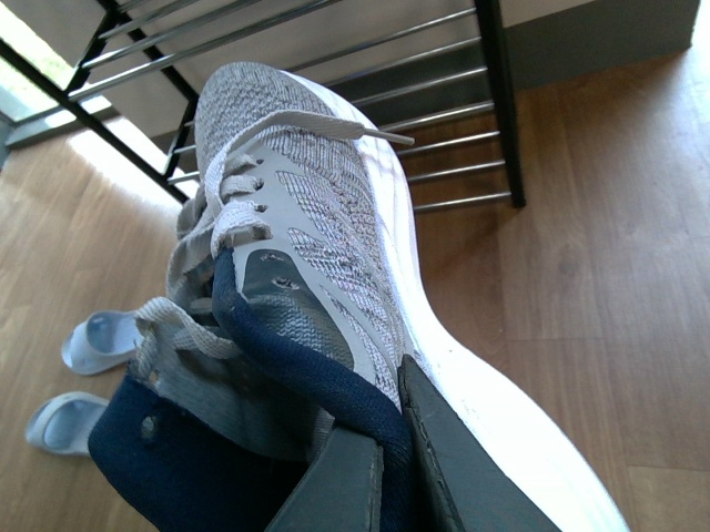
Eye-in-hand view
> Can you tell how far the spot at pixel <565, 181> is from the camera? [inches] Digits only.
25.2
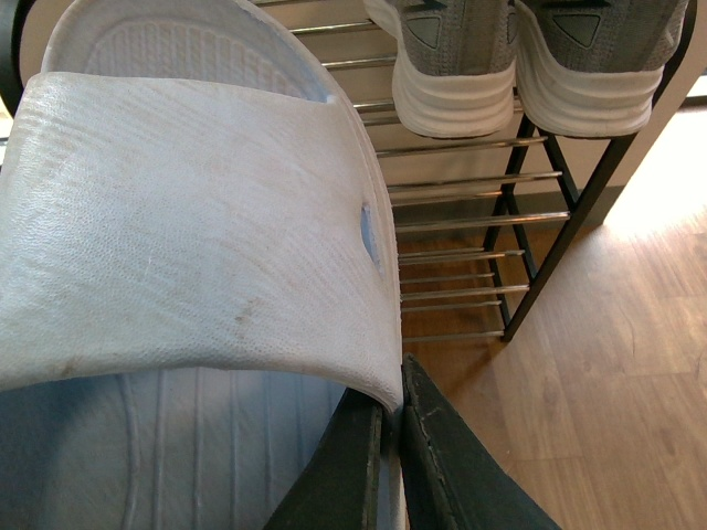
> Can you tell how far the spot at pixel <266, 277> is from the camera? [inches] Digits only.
2.7
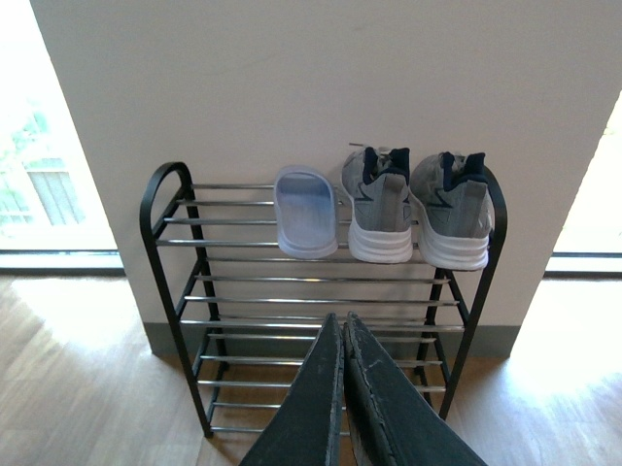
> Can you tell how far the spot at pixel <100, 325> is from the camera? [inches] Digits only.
45.0
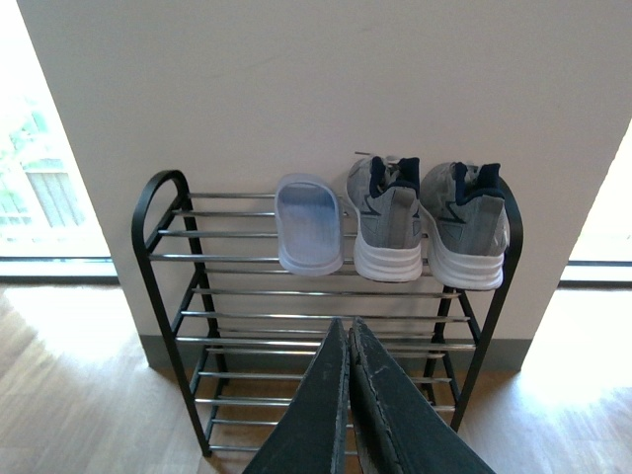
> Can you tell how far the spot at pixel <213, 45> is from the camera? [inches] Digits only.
21.3
